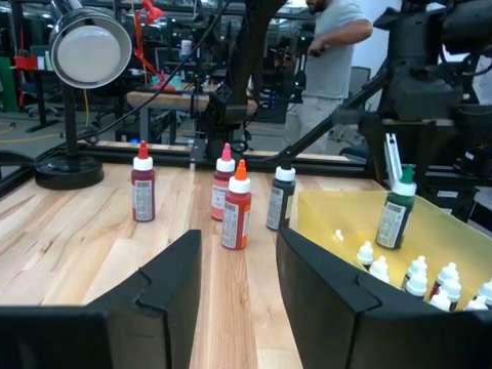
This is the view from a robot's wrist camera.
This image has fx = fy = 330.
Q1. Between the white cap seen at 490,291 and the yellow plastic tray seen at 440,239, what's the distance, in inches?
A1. 5.2 in

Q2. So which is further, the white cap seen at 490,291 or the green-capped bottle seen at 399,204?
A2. the green-capped bottle

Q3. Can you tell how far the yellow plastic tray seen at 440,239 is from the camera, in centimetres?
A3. 45.5 cm

